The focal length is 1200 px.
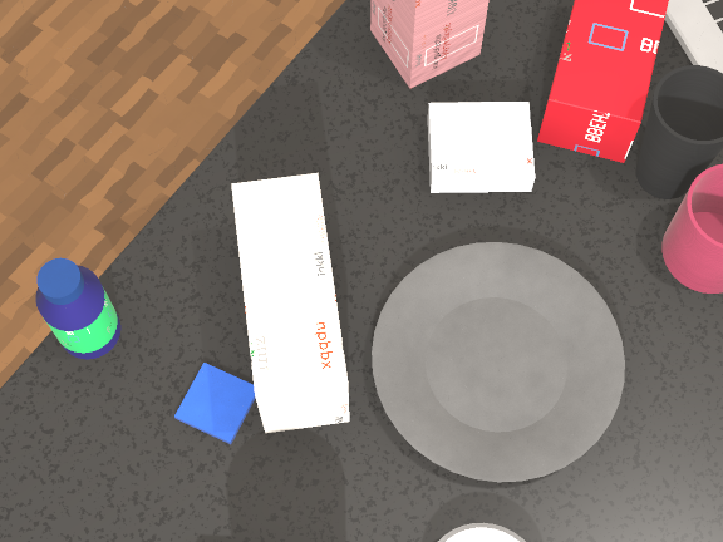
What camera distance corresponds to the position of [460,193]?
3.192 ft

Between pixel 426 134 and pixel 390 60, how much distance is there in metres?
0.08

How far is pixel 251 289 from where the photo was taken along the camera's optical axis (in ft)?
2.74

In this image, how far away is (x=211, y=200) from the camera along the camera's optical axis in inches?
38.22

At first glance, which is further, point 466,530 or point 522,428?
point 522,428

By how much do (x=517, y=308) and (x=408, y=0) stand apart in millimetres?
250

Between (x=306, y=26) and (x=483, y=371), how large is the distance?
4.045ft

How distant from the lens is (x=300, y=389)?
809 millimetres

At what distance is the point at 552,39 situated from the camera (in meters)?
1.03

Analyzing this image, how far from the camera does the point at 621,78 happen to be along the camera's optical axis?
938mm

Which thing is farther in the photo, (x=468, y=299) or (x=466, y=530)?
(x=468, y=299)

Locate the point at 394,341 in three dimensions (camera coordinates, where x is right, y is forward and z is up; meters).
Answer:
(0.025, 0.909, -0.054)

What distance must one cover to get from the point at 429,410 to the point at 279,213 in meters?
0.18

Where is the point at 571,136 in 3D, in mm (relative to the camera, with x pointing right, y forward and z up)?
(170, 968, 109)

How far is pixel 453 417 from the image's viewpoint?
2.937 ft

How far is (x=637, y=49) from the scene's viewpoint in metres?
0.95

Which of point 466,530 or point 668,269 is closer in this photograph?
point 466,530
